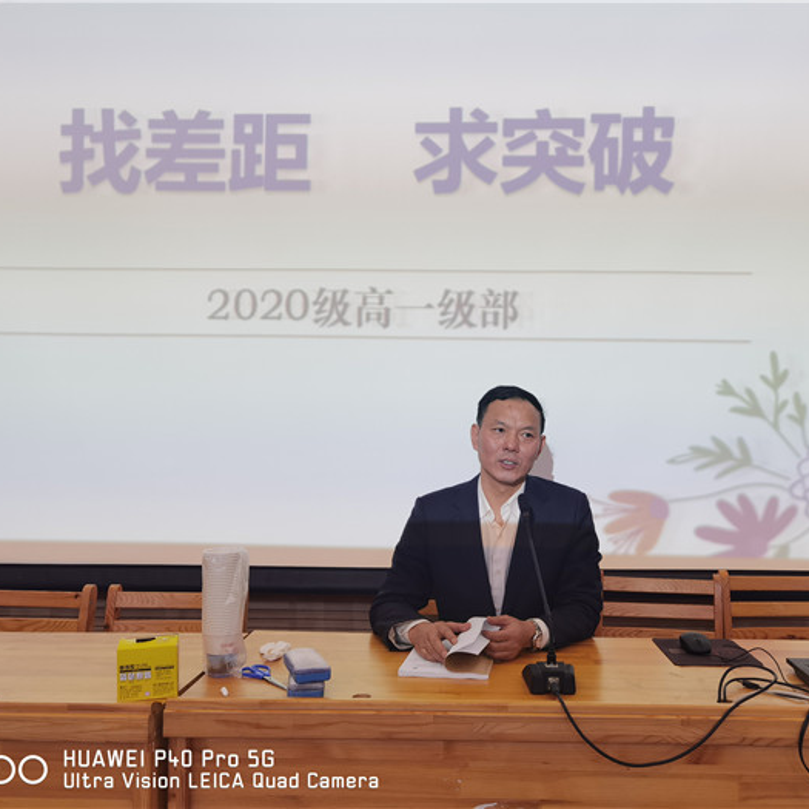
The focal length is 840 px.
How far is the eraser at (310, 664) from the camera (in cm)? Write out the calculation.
Edges: (284, 665), (329, 665)
Actual size ≈ 8.9 cm
Size in the image = 329 - 284 = 45 px
Distance from the camera = focal length * actual size / size in the image = 840 * 8.9 / 45 = 166.1 cm
